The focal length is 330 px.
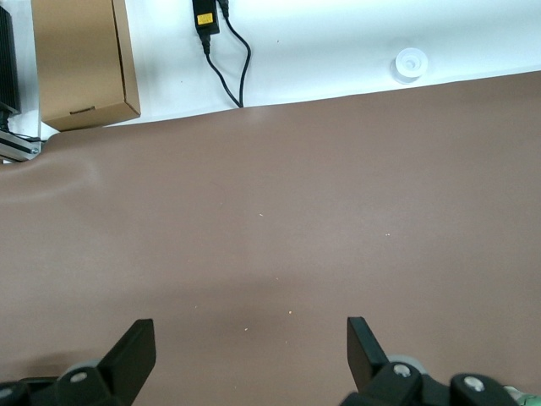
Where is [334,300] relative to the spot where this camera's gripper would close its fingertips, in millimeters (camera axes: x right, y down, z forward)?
(117, 107, 400)

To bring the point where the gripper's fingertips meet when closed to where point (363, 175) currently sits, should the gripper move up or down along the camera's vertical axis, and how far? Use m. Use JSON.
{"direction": "up", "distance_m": 0.112}

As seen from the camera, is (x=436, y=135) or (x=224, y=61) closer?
(x=436, y=135)

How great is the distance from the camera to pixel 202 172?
621 mm

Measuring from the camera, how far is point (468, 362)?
53.0 cm

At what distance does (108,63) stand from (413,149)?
585 mm

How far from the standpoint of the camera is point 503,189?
1.856 ft

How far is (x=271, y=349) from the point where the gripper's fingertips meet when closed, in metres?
0.441

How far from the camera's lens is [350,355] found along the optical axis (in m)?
0.144

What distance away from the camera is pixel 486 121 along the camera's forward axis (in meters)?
0.586

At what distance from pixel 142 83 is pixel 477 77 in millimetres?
650

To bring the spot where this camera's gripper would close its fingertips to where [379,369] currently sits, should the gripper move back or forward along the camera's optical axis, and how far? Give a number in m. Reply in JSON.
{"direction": "back", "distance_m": 0.053}

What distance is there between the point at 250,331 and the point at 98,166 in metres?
0.432

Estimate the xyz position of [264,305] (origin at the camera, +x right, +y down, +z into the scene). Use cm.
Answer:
(-1.5, 17.8, 57.4)

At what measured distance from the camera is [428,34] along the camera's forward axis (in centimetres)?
62.3

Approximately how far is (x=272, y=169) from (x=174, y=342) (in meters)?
0.358

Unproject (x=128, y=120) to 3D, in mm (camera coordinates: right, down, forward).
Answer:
(-291, -169, 655)

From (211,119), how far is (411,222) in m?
0.417

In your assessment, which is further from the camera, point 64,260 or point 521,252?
point 64,260

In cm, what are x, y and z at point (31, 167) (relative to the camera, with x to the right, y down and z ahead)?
(-48.6, -7.3, 65.4)

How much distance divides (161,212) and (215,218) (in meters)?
0.106

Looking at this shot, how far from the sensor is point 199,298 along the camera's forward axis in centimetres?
58.6

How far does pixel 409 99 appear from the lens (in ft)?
1.987

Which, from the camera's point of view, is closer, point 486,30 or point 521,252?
point 521,252

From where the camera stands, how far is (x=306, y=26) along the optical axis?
2.134 ft
